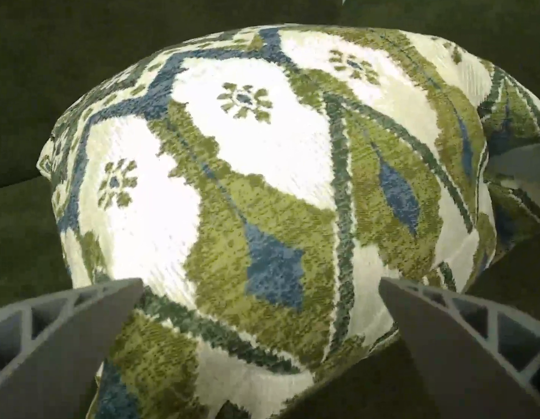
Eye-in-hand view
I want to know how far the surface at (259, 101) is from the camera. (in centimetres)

20.4 cm.

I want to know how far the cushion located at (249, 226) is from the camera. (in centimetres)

16.4 cm.

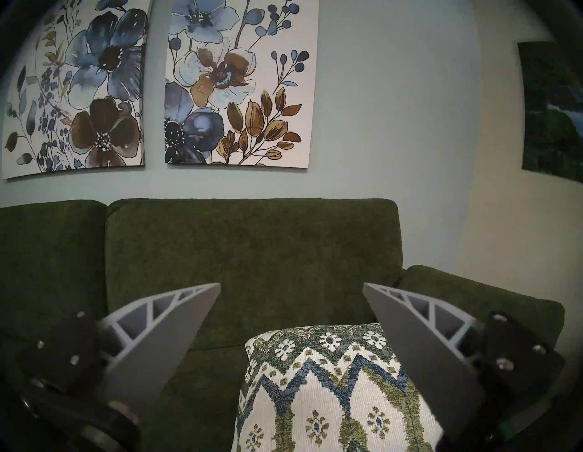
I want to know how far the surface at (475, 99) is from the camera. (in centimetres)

117.1 cm.

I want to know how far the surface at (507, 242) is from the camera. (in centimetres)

113.7 cm.

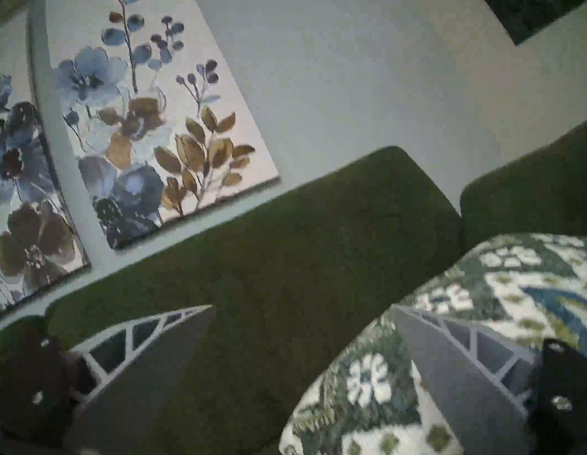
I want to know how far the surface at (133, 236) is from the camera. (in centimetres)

83.9 cm.

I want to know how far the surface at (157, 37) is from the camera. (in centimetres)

91.1 cm.

